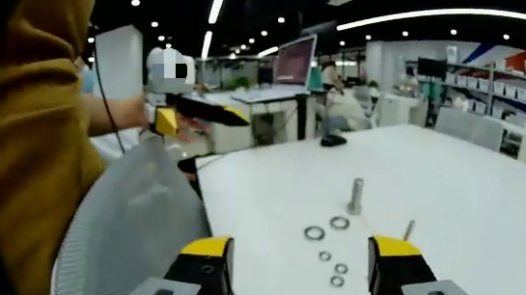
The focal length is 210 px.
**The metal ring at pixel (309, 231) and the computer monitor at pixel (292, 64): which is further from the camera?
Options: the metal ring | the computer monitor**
the computer monitor

